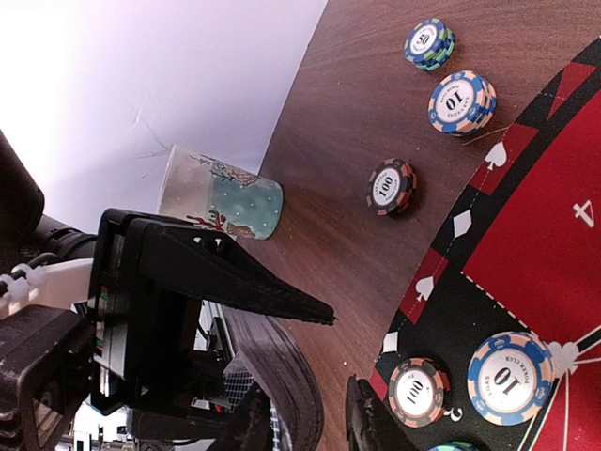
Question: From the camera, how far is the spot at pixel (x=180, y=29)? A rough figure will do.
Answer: 403 millimeters

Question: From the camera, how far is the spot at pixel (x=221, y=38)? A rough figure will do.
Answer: 427 millimeters

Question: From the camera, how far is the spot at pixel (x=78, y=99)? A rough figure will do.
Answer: 392 millimeters

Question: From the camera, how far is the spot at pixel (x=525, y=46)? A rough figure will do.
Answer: 134 millimeters

